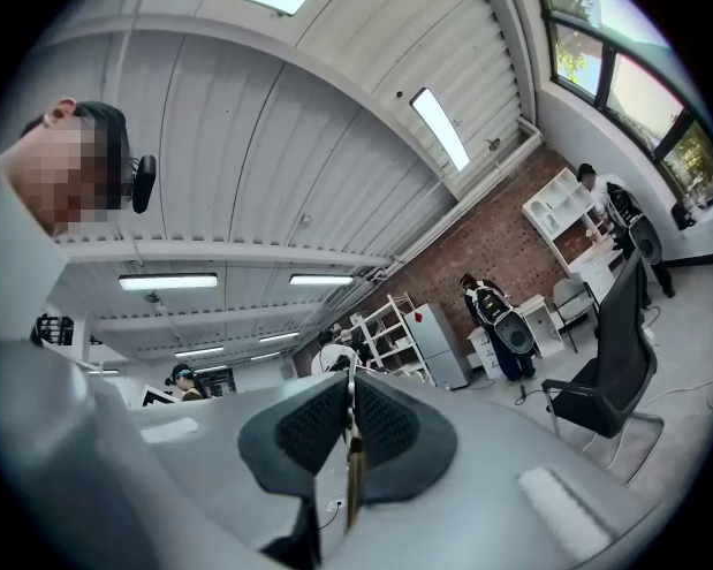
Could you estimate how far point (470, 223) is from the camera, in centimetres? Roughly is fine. roughly 261 centimetres
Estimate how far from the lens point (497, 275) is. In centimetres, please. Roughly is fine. roughly 237 centimetres
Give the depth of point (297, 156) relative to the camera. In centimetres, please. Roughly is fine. roughly 129 centimetres
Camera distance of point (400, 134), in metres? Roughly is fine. roughly 1.25 metres
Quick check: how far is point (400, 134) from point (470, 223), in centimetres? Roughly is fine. roughly 211 centimetres
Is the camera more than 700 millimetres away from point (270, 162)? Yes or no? yes
